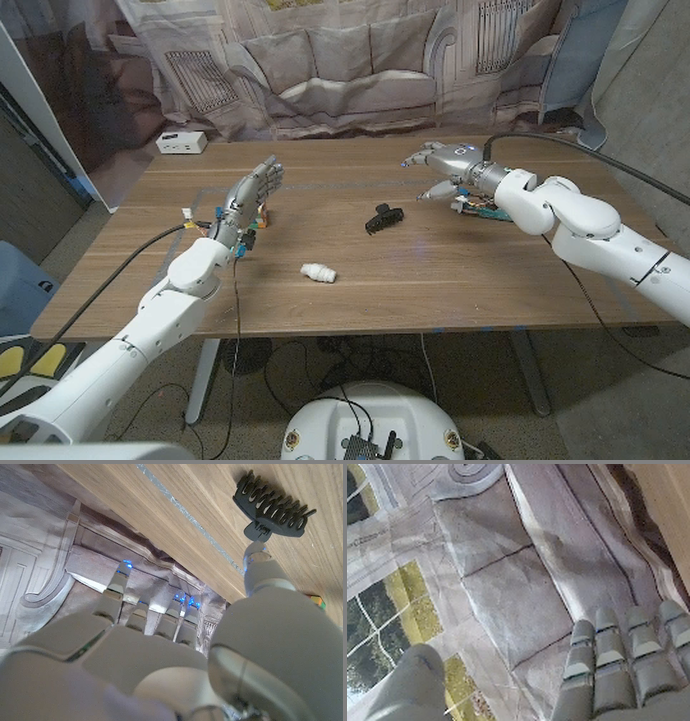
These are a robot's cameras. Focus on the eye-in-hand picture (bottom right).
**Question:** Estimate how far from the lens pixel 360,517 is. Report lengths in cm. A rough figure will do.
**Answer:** 80 centimetres

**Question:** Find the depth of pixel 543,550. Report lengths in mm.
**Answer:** 617 millimetres

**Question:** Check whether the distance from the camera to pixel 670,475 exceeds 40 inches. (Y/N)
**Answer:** N

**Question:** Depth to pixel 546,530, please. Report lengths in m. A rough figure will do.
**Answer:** 0.64 metres

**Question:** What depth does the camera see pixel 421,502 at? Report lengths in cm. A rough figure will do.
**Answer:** 75 centimetres

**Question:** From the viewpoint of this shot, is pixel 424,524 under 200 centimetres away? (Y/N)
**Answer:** Y

